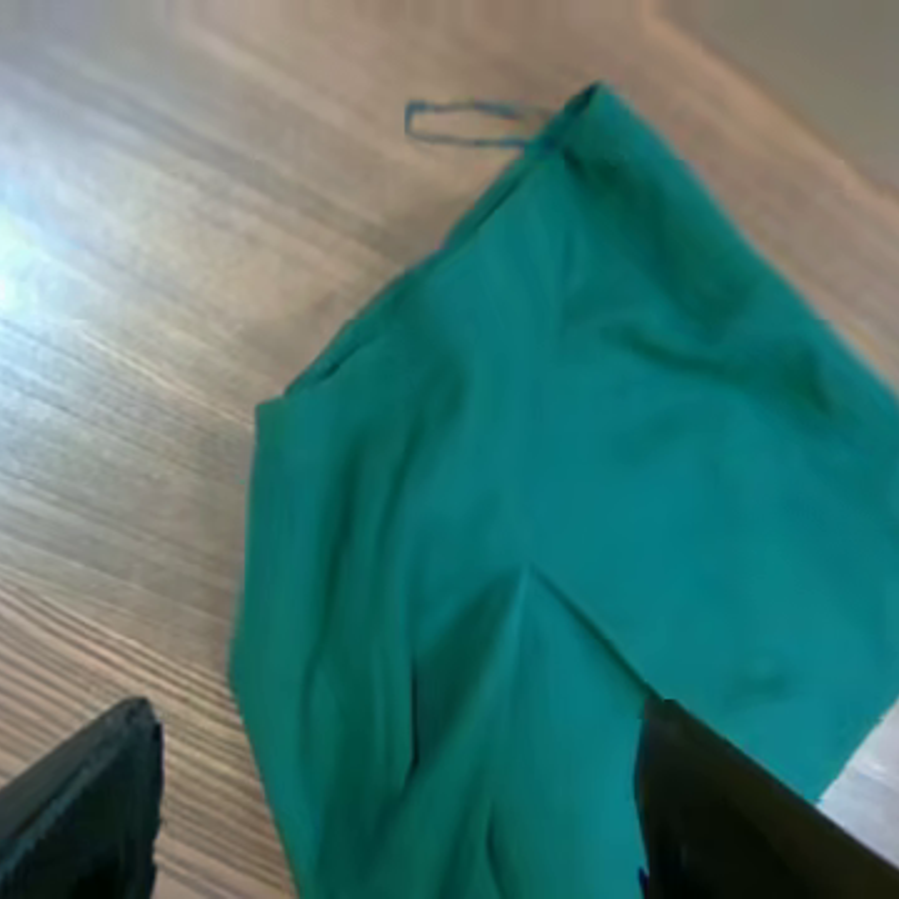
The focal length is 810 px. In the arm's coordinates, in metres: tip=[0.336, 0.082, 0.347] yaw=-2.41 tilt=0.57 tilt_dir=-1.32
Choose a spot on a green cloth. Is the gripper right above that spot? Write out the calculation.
Green cloth: pixel (608, 503)
Spot straight below the gripper: (217, 537)
Gap right in the picture ≈ 0.241 m
Gap up in the picture ≈ 0.019 m
Picture right, in the arm's axes = (cos(yaw), sin(yaw)) = (cos(-2.41), sin(-2.41)) = (-0.744, -0.668)
Picture up, in the arm's axes = (-sin(yaw), cos(yaw)) = (0.668, -0.744)
Move = gap right · picture right + gap up · picture up = 0.241 · (-0.744, -0.668) + 0.019 · (0.668, -0.744) = (-0.167, -0.175) m
Target = tip + move = (0.336, 0.082) + (-0.167, -0.175) = (0.169, -0.093) m
Distance to move = √((-0.167)² + (-0.175)²) = 0.242 m
Lined up (within 0.02 m)? 0.242 ≥ 0.02, so no
